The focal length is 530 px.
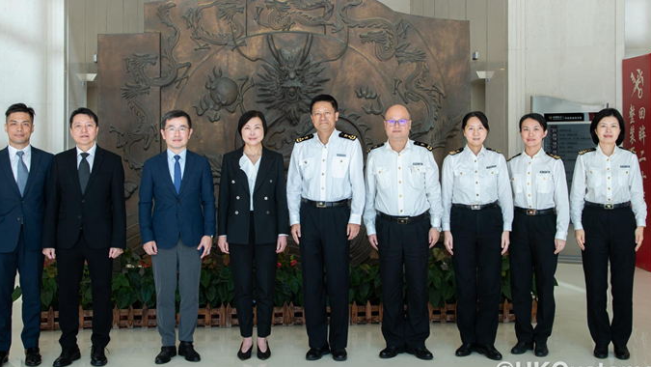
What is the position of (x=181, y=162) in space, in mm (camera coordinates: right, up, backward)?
(-912, 131, -3331)

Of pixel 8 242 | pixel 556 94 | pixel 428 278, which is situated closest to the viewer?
pixel 8 242

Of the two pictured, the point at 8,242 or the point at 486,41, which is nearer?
the point at 8,242

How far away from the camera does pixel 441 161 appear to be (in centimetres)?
502

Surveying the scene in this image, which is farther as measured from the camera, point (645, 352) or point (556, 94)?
point (556, 94)

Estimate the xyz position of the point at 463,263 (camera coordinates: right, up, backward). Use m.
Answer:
(0.87, -0.51, -3.37)

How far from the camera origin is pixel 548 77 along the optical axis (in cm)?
662

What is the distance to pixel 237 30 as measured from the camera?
4.80 meters

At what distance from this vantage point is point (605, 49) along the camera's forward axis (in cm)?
654

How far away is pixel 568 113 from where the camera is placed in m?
6.53

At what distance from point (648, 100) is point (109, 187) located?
588cm

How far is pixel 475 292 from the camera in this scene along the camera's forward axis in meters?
3.43

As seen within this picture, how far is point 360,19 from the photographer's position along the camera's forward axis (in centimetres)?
488

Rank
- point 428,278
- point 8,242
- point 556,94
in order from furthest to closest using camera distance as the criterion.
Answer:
point 556,94 > point 428,278 > point 8,242

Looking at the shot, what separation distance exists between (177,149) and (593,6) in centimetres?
566

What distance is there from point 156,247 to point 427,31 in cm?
320

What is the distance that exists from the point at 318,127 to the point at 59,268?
70.9 inches

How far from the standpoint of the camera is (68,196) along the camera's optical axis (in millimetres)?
3140

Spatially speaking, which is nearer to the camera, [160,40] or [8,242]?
[8,242]

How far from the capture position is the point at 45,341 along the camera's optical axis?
3.66 meters

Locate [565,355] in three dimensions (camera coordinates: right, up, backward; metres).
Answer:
(1.54, -1.11, -3.43)

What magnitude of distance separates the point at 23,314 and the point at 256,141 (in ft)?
5.85

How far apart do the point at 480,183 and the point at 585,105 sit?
13.0 feet
